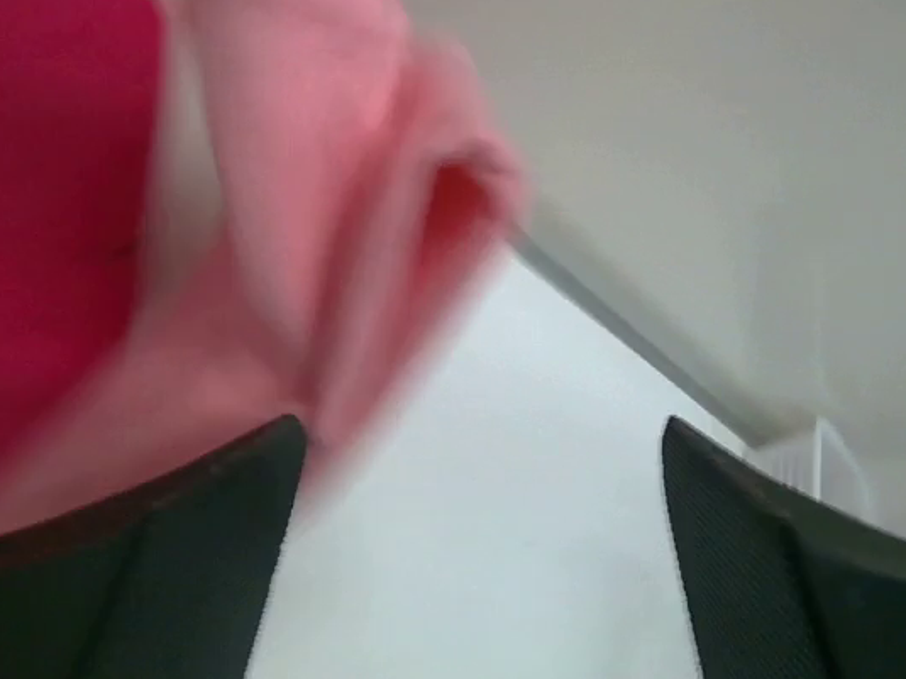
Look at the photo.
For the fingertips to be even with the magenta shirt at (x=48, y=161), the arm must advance 13.4 centimetres.
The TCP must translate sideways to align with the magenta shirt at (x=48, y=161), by 17.1 centimetres left.
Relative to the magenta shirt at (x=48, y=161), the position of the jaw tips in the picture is lower.
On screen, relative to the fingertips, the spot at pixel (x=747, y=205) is higher.
